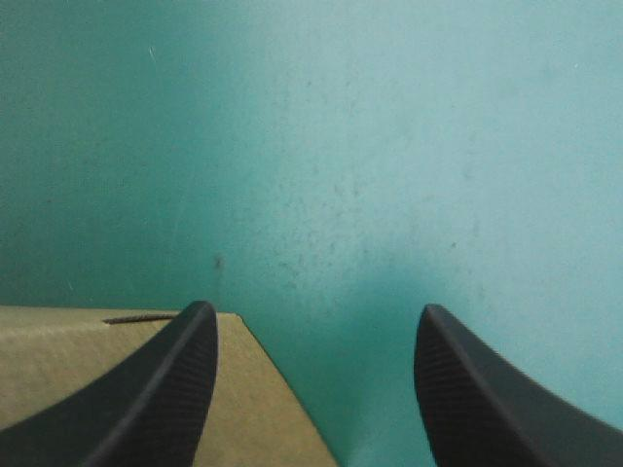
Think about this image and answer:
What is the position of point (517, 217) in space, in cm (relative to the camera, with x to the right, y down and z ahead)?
(10.9, 0.3, 25.4)

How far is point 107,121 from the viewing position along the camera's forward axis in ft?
1.01

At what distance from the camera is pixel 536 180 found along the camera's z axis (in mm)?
255

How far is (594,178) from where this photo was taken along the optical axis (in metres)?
0.25

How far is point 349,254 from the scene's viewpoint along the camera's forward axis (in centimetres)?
26.7

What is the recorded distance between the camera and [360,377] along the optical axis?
0.842 ft

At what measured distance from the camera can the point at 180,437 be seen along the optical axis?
0.10 metres

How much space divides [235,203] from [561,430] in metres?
0.23

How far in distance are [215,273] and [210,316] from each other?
0.17 meters

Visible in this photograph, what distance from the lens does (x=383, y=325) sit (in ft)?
0.85

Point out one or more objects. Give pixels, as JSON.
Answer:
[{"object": "box", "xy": [97, 350]}]

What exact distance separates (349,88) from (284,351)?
155 mm

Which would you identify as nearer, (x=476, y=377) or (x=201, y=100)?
(x=476, y=377)

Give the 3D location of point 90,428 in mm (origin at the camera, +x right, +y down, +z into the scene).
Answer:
(-31, 30, 67)

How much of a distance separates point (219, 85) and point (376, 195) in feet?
0.39

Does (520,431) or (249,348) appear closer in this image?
(520,431)

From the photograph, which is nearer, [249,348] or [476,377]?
[476,377]

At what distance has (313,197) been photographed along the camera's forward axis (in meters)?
0.28
